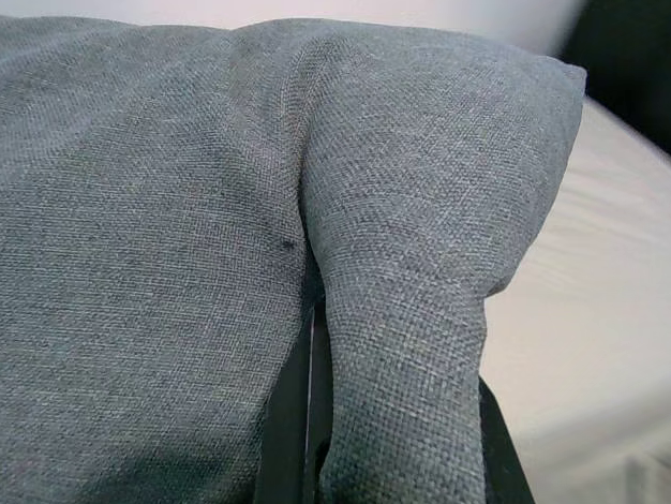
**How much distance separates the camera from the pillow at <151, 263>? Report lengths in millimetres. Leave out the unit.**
100

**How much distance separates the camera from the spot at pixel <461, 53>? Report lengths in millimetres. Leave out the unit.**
120

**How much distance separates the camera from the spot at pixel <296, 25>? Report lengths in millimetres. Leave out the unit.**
146

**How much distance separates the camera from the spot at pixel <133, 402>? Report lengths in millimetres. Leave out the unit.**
87

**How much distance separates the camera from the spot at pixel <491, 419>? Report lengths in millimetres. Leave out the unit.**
63

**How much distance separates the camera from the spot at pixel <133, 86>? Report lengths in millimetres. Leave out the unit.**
131

